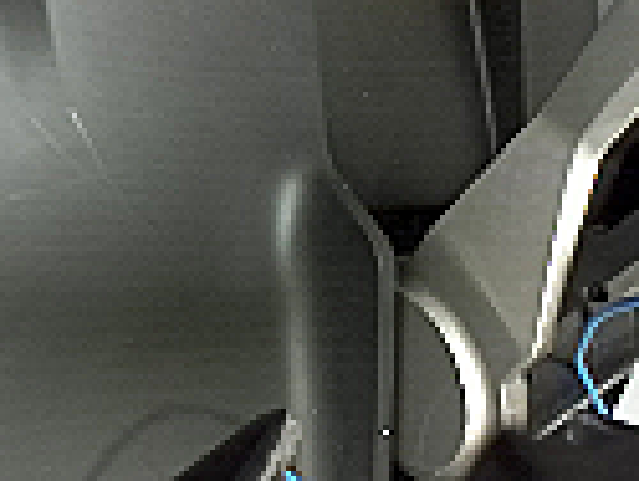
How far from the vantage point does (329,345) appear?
239mm

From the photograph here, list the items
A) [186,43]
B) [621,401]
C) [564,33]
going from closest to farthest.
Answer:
[186,43] < [564,33] < [621,401]

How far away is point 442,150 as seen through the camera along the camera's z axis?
344 millimetres

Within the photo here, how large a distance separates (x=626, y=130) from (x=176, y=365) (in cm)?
21.0

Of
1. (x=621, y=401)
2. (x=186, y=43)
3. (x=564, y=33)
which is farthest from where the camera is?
(x=621, y=401)

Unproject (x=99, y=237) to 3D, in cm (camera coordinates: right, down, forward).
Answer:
(-8.8, -0.1, 19.1)

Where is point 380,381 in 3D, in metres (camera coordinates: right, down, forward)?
(0.031, 0.071, 0.229)

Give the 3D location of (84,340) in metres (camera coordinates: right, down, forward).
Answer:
(-0.094, 0.040, 0.190)

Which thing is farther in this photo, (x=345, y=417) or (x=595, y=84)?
(x=345, y=417)

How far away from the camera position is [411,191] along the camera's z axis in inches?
12.91

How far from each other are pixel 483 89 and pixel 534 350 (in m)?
0.253

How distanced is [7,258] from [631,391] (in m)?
0.945

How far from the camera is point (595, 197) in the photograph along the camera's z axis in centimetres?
17.9

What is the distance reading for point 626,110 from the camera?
16.2 cm

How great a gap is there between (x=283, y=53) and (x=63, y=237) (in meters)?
0.131

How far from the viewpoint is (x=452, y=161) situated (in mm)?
350

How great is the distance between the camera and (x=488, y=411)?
0.199 meters

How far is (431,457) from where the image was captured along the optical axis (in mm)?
225

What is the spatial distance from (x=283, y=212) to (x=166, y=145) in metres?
0.062

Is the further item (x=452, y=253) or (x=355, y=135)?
(x=355, y=135)

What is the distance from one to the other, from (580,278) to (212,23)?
193mm

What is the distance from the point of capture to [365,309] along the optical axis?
0.225 metres

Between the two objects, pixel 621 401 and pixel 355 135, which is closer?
pixel 355 135
